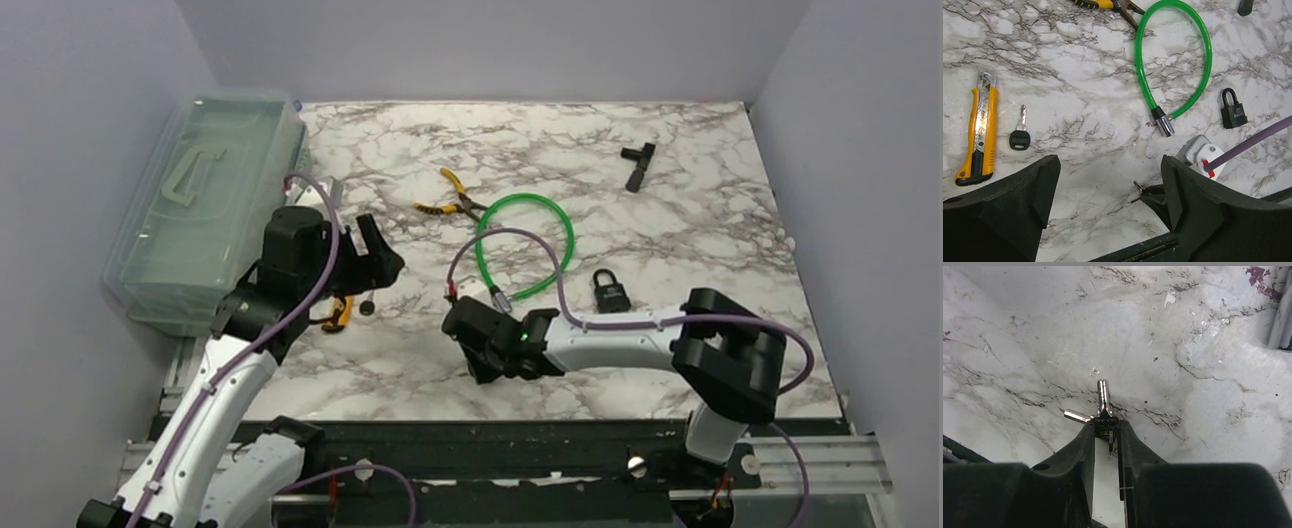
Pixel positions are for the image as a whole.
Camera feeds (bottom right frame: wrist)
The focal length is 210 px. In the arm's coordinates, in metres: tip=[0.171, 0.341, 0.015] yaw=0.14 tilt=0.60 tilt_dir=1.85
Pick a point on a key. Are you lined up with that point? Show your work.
Key: at (1102, 396)
Going straight down, the gripper lands at: (1110, 426)
Gap right in the picture ≈ -0.005 m
Gap up in the picture ≈ 0.021 m
Picture right, in the arm's axes = (cos(yaw), sin(yaw)) = (cos(0.14), sin(0.14)) = (0.990, 0.140)
Picture up, in the arm's axes = (-sin(yaw), cos(yaw)) = (-0.140, 0.990)
Move = gap right × picture right + gap up × picture up = -0.005 × (0.990, 0.140) + 0.021 × (-0.140, 0.990) = (-0.008, 0.020) m
Goal = tip + move = (0.171, 0.341) + (-0.008, 0.020) = (0.163, 0.361) m
Distance to move = √((-0.008)² + 0.020²) = 0.022 m
Lined up (within 0.02 m)? 0.022 ≥ 0.02, so no
